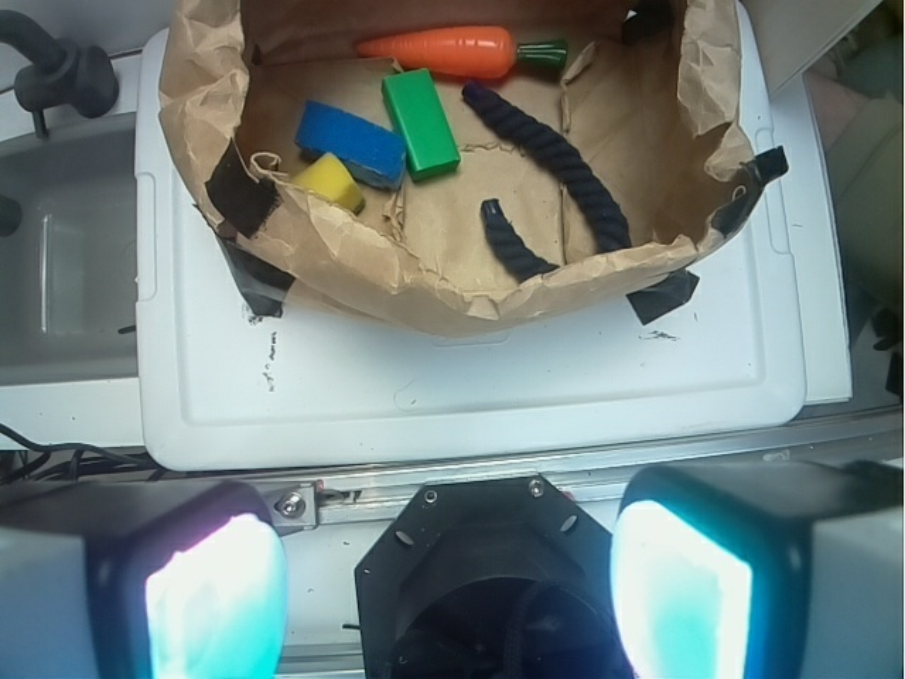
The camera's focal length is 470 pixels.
* **the green block at [410, 92] - width:** 3 centimeters
* **viewer distance to the green block at [410, 92]:** 27 centimeters
* **the orange toy carrot at [463, 50] distance from lens:** 27 centimeters
* **the green block at [410, 92] maximum length:** 6 centimeters
